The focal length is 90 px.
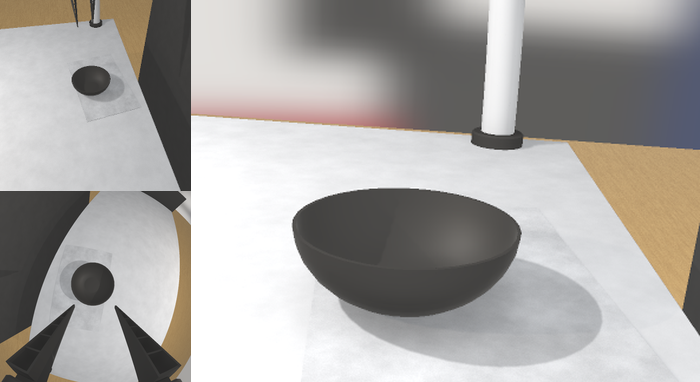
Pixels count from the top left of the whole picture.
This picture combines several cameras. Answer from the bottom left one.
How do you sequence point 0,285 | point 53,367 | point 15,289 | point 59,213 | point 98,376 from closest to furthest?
point 0,285, point 53,367, point 98,376, point 15,289, point 59,213

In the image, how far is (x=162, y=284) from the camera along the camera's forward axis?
503 mm

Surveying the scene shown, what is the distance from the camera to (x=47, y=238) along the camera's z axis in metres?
0.68

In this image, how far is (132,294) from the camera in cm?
47.1

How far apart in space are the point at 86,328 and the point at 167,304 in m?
0.54

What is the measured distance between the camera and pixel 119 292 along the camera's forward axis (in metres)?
0.46

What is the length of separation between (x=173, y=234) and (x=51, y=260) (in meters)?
1.32

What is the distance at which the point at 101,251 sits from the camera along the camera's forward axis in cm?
46.9

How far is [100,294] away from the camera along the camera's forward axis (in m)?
0.44

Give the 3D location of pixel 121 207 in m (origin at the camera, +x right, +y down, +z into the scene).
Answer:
(0.200, -0.610, 0.525)

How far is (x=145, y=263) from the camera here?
49.7 centimetres

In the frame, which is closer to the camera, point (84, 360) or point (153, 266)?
point (84, 360)

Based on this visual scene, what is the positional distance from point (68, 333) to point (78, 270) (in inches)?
12.30

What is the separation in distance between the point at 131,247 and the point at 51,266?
1.525 ft

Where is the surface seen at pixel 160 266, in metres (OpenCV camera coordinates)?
(0.436, -0.131, 0.512)

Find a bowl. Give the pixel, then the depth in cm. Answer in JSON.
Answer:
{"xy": [92, 283], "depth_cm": 44.6}

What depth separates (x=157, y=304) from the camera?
0.49 metres

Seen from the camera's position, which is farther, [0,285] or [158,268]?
[158,268]
